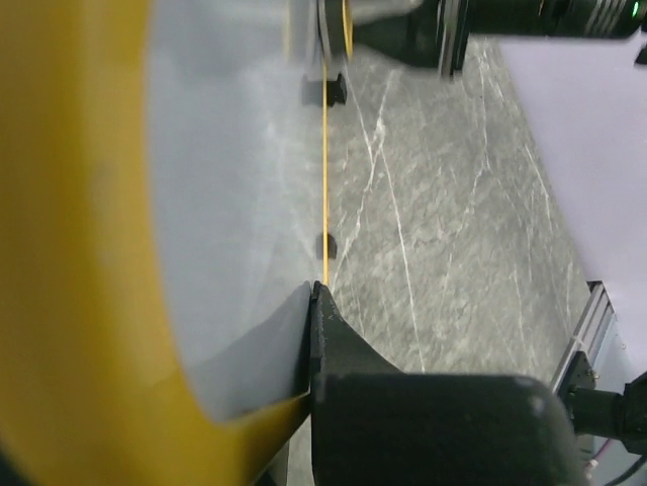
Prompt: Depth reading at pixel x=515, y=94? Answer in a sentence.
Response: Seen from the camera, pixel x=515, y=94 lies at a depth of 648mm.

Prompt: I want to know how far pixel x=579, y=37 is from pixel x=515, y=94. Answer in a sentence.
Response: Between pixel x=579, y=37 and pixel x=515, y=94, the distance is 431mm.

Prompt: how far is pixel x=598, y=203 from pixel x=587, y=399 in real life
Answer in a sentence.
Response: The Euclidean distance from pixel x=587, y=399 to pixel x=598, y=203 measures 343mm.

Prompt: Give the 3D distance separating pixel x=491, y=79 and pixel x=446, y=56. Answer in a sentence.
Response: The real-world distance between pixel x=491, y=79 and pixel x=446, y=56 is approximately 400mm.

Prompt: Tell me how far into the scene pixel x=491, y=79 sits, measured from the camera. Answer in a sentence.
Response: The z-distance from the camera to pixel x=491, y=79 is 603mm.

